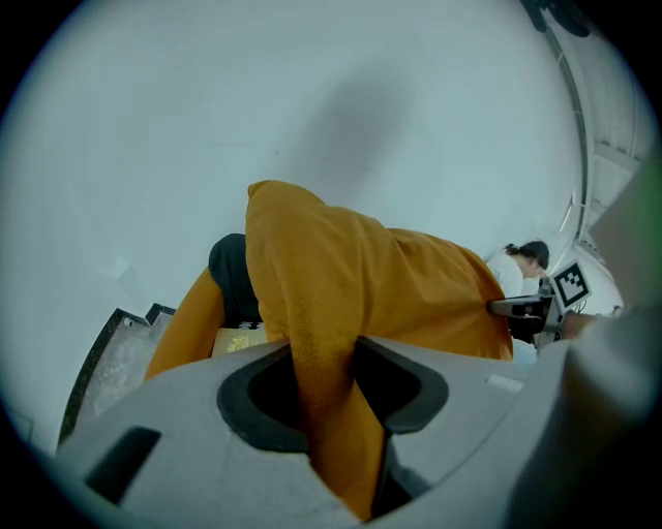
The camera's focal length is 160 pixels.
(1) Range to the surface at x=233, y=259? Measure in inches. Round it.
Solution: 19 inches.
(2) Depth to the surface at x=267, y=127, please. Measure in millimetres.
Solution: 331 millimetres.
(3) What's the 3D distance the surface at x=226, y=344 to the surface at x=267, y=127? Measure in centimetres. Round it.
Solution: 65 centimetres.
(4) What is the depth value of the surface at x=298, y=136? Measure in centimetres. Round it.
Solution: 36 centimetres.
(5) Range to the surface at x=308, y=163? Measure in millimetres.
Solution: 411 millimetres.
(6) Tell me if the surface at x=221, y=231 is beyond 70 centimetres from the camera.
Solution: Nope.
